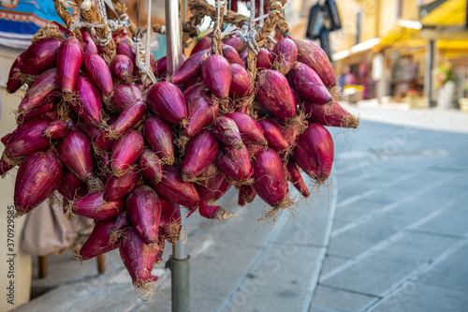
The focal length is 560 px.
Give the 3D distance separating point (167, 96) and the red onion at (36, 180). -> Around 20.0 cm
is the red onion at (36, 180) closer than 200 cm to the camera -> Yes
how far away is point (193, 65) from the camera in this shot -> Around 80.4 cm
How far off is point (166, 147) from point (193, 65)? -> Around 14.1 cm
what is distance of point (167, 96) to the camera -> Around 74.1 cm
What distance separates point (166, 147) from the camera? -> Around 73.4 cm
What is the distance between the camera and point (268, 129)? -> Around 80.7 cm
